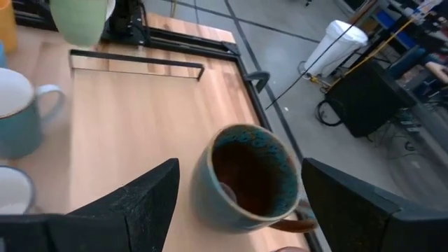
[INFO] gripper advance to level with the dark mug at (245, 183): 14.8 cm.
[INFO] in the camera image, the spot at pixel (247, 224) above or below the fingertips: Below.
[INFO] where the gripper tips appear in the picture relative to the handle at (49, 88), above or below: Below.
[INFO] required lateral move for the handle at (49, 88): Left.
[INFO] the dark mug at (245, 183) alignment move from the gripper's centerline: Right by 1.7 cm; down by 11.0 cm.
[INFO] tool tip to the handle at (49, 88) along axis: 25.2 cm.
